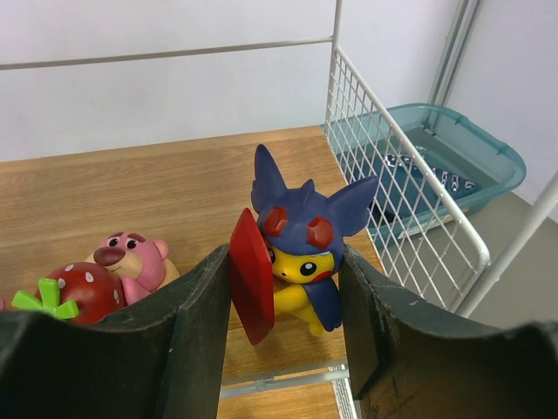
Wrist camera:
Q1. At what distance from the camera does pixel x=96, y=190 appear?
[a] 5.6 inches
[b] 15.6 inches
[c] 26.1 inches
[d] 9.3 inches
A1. d

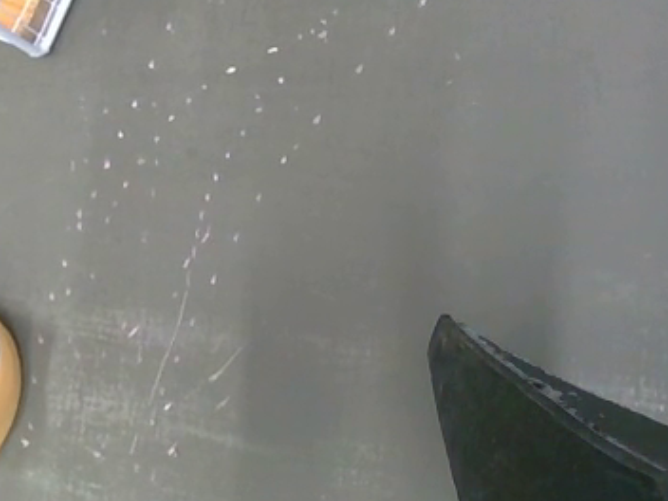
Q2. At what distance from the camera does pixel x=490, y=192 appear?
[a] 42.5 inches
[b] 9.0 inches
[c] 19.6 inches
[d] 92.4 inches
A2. b

